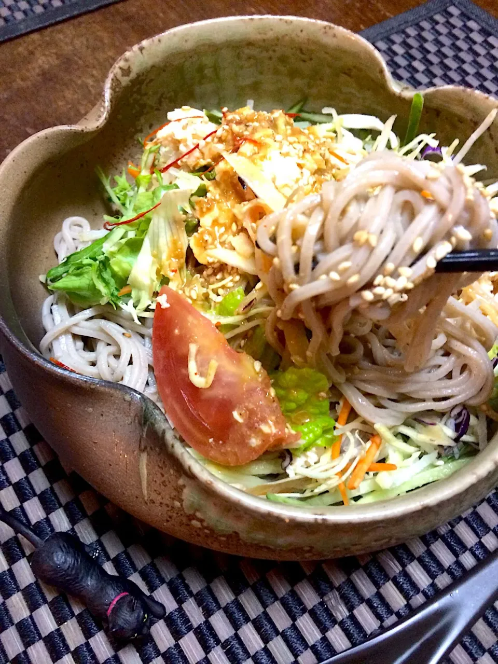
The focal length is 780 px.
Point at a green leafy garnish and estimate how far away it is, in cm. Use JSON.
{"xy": [306, 405], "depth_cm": 27.7}
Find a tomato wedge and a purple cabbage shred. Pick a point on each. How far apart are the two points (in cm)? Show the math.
Tomato wedge: at (226, 398), depth ≈ 26.7 cm
Purple cabbage shred: at (459, 421), depth ≈ 28.0 cm
Difference in the image plane ≈ 8.4 cm
Depth difference = 28.0 - 26.7 = 1.3 cm
Total distance = √(difference in the image plane² + depth difference²) = √(8.4² + 1.3²) = 8.5 cm
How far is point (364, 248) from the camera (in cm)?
22.8
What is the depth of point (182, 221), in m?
0.312
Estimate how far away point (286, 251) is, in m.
0.236
